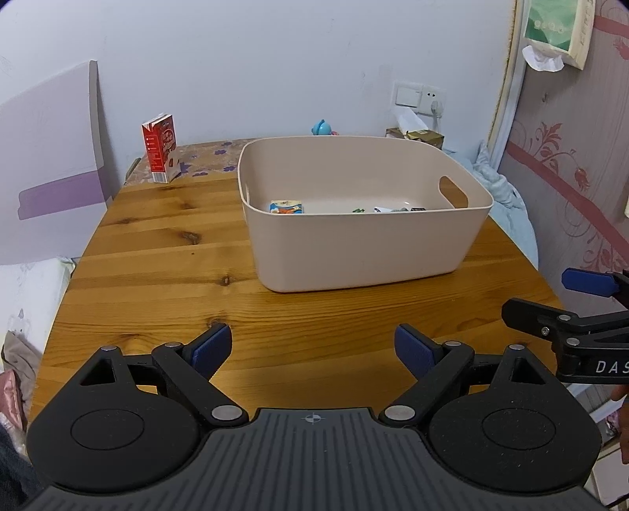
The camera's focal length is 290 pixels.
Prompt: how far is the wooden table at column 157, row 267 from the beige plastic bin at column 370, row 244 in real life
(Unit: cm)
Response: 27.4 cm

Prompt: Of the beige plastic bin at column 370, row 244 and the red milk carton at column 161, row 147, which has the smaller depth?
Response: the beige plastic bin

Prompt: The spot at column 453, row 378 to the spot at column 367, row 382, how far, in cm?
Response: 20.6 cm

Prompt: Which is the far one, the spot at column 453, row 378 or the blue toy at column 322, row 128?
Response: the blue toy at column 322, row 128

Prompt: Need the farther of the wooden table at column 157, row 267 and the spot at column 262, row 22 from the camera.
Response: the spot at column 262, row 22

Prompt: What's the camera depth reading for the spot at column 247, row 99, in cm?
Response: 64.6 cm

